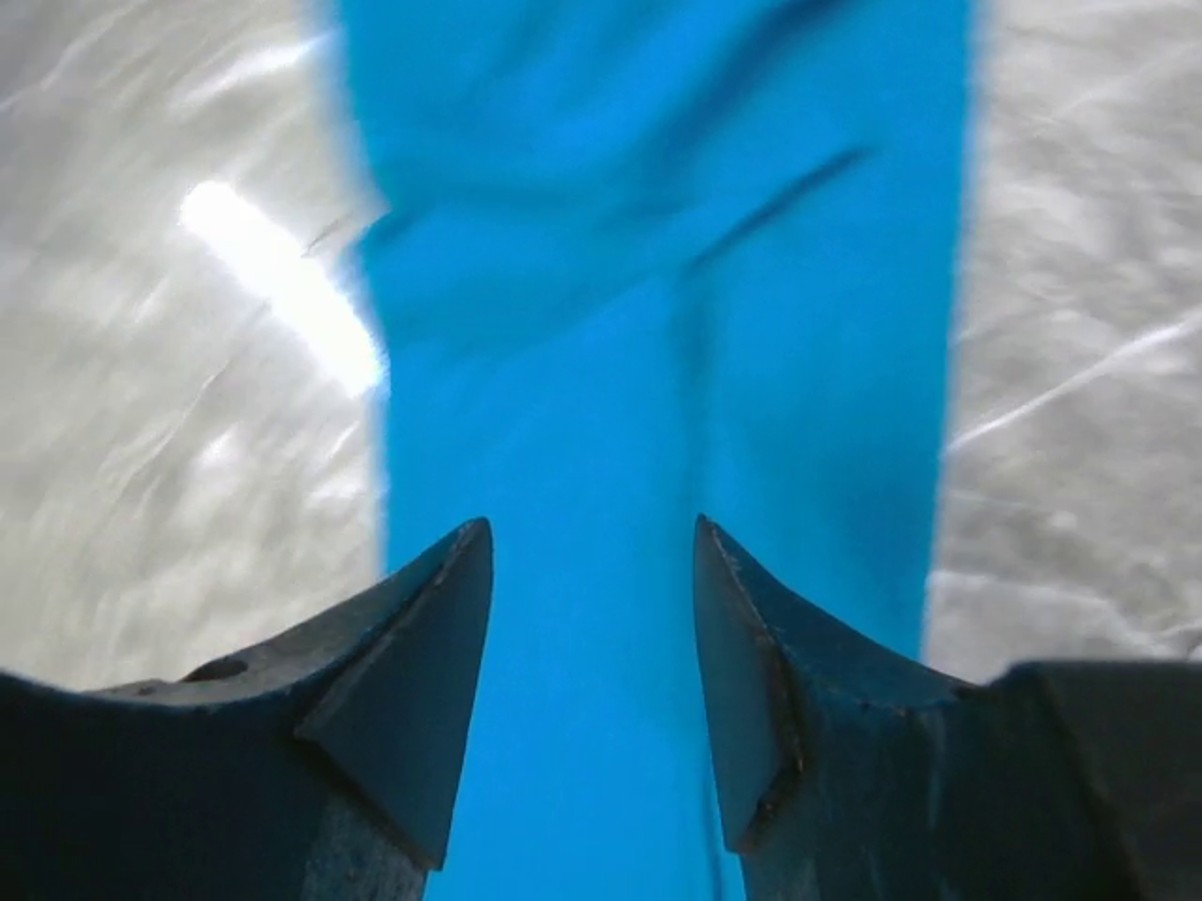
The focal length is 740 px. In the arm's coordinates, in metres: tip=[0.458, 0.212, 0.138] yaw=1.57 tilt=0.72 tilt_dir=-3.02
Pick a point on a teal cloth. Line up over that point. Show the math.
Teal cloth: at (658, 261)
Spot straight below the gripper: (639, 447)
Error right in the image: about 0.006 m
Error up in the image: about 0.064 m
Image right, in the arm's axes = (cos(yaw), sin(yaw)) = (cos(1.57), sin(1.57)) = (0.001, 1.000)
Image up, in the arm's axes = (-sin(yaw), cos(yaw)) = (-1.000, 0.001)
Move = error right * image right + error up * image up = 0.006 * (0.001, 1.000) + 0.064 * (-1.000, 0.001) = (-0.064, 0.006) m
New position = tip + move = (0.458, 0.212) + (-0.064, 0.006) = (0.394, 0.218) m
Distance to move = sqrt((-0.064)^2 + 0.006^2) = 0.064 m
Lined up to begin with (within 0.02 m)? 0.064 >= 0.02, so no
